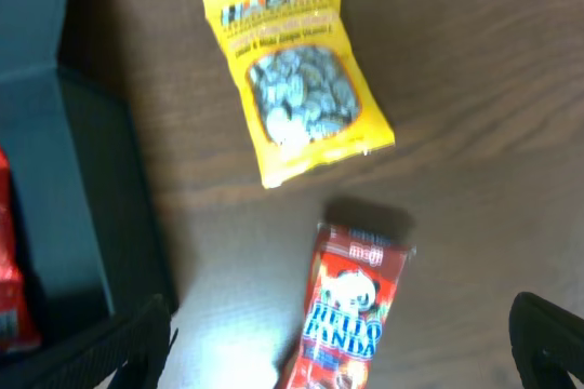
Which way is the Hello Panda packet at <358, 260>, left or right of the gripper jaws?
1: left
2: right
2
gap between jaw tips and the yellow packet at <318, 123>?
1: 12.2 in
2: 30.9 in
3: 19.5 in
4: 7.7 in
4
what's the forward distance to the Hello Panda packet at <358, 260> from the fingertips along the gripper's axis
1: 5.3 in
2: 29.0 in
3: 9.4 in
4: 16.5 in
1
